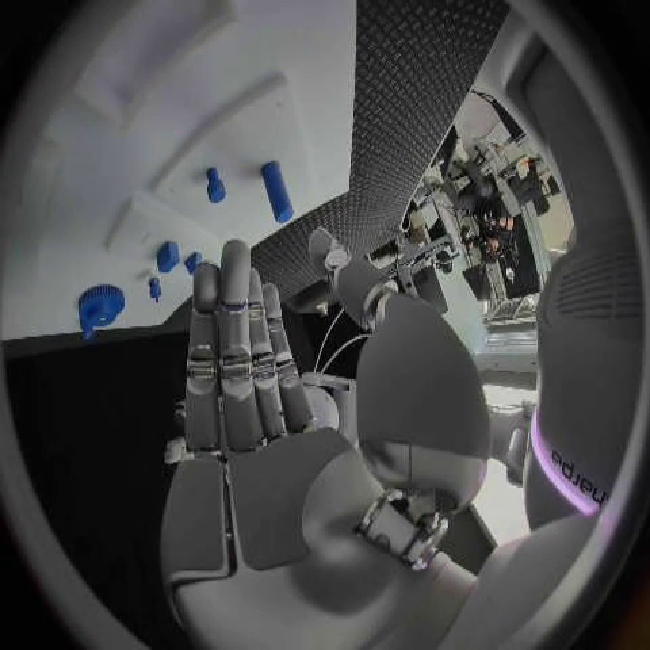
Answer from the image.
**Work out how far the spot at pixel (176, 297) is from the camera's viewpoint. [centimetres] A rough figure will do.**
Approximately 23 centimetres.

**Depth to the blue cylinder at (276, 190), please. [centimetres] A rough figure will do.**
12 centimetres from the camera.

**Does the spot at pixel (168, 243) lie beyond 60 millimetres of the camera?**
yes

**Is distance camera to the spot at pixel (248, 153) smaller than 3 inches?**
no

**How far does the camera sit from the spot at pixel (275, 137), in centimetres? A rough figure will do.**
Looks like 11 centimetres.

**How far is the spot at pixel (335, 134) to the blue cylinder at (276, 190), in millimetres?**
About 72 millimetres, straight-line.

